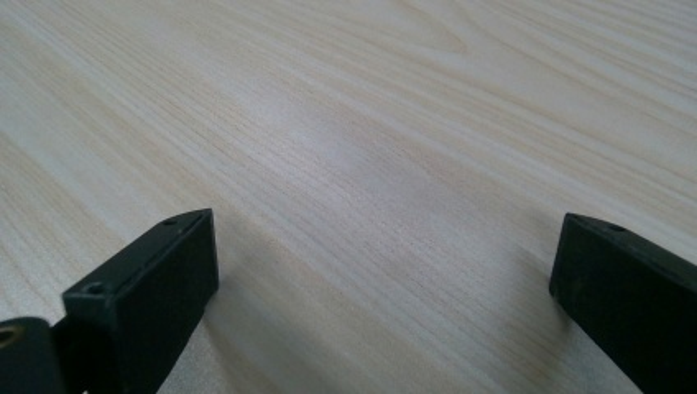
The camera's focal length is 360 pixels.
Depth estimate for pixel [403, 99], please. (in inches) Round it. I'd estimate 5 inches.
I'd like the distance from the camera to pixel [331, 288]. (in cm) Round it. 10 centimeters.
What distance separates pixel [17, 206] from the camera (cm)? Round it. Roughly 11 centimeters.
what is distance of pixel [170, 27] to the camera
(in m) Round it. It's about 0.15 meters away.
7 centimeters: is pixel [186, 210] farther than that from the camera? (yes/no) yes
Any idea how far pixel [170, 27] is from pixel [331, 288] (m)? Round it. Around 0.13 meters.
